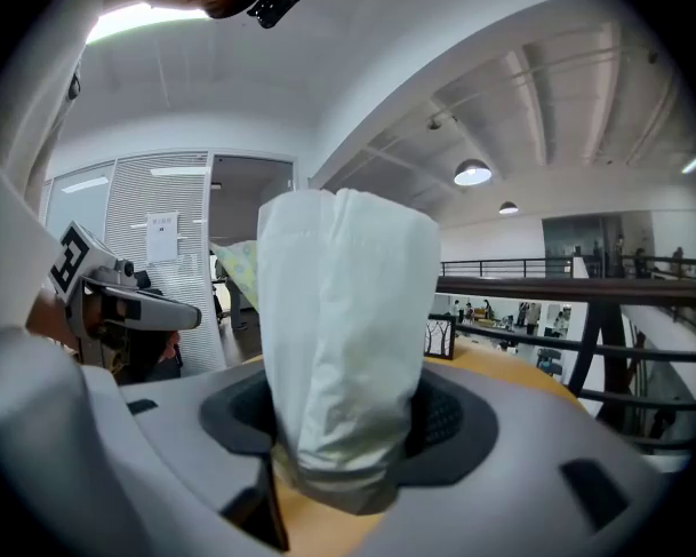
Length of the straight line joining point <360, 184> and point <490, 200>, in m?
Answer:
3.27 metres
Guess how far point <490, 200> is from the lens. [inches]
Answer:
131 inches
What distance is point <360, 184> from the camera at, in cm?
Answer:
378 centimetres
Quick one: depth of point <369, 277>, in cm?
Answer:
7 centimetres
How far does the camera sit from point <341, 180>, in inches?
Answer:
133 inches
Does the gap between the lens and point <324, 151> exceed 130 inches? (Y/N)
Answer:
N
